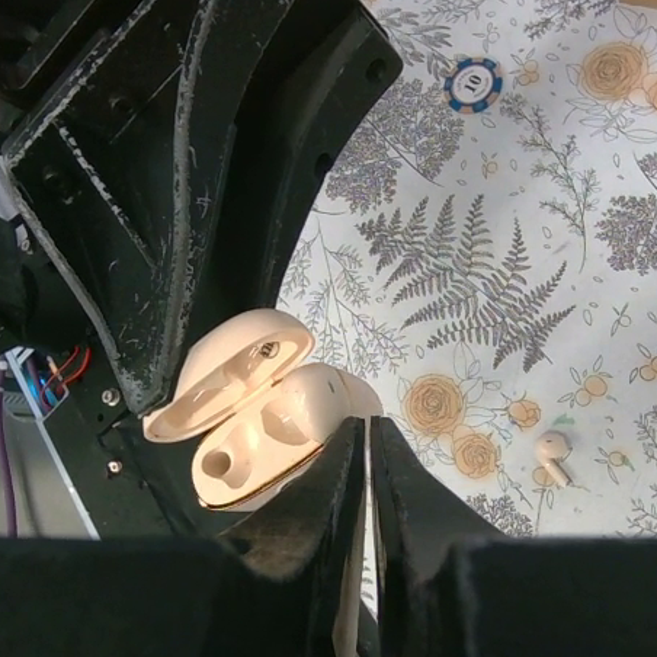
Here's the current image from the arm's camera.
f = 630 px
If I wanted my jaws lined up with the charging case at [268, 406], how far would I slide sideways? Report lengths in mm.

left: 25 mm

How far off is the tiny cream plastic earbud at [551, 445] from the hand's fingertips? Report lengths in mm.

about 243 mm

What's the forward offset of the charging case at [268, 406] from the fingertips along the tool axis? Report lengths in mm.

about 11 mm

